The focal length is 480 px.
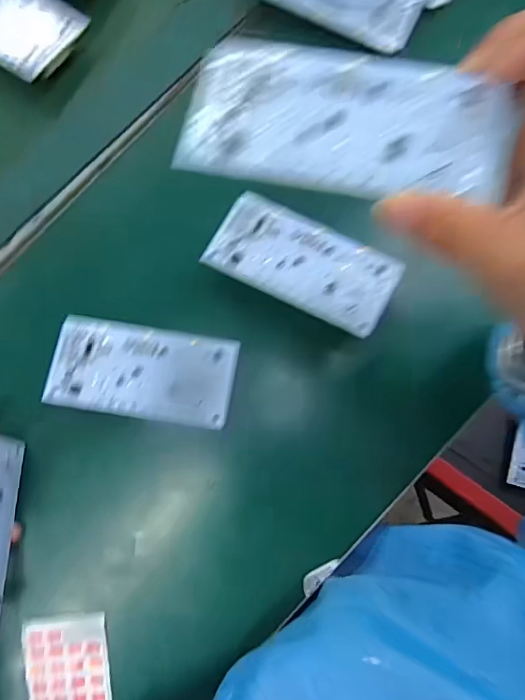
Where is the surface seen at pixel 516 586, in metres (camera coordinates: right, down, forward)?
(0.110, 0.106, 0.214)

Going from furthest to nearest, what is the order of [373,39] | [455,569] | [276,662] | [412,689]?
[373,39] > [455,569] > [276,662] > [412,689]

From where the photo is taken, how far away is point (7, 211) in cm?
34.7

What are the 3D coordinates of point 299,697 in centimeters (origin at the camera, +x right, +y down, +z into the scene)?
(1.5, 14.2, 18.1)

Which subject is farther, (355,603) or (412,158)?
(355,603)

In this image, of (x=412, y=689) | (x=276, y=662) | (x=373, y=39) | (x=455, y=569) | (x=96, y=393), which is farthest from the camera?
(x=373, y=39)

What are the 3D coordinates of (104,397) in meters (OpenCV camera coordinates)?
(-0.100, 0.031, 0.292)

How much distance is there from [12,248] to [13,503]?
17.4 cm

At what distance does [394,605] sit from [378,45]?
0.367 m

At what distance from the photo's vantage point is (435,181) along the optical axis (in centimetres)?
19.9

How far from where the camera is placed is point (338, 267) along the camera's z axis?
325 mm

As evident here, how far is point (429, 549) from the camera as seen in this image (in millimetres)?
271

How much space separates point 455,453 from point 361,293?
0.345m

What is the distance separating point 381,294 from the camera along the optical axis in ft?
1.045

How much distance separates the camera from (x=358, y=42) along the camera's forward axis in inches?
14.85

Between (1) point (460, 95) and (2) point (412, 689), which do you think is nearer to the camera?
(2) point (412, 689)

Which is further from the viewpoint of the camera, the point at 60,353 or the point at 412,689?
the point at 60,353

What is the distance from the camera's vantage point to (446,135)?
204 mm

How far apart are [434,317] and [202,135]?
22.9cm

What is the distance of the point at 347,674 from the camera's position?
0.187 meters

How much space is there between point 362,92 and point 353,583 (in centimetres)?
24.4

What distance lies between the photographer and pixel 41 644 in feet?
0.866

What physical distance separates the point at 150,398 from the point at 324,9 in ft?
0.968
